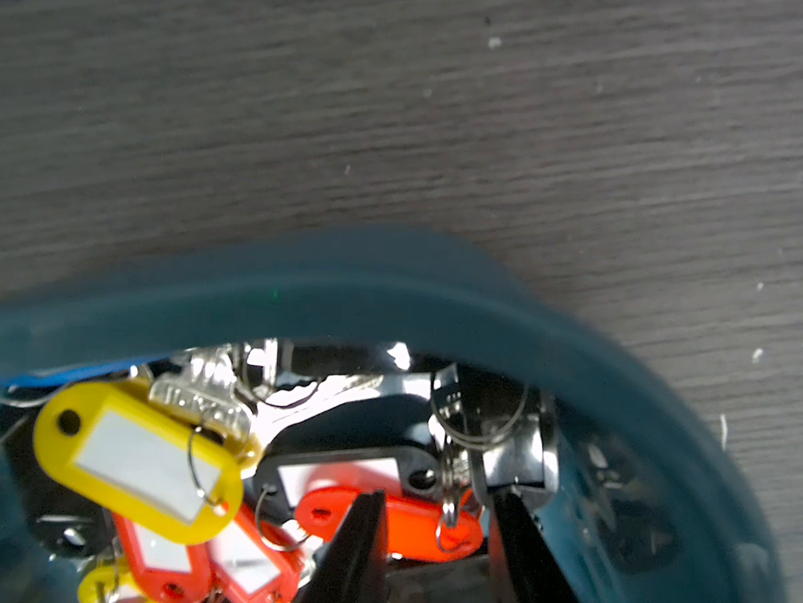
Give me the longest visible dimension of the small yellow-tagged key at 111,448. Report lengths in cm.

4.9 cm

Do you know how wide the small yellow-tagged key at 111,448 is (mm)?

25 mm

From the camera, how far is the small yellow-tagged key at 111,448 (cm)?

10.3 cm

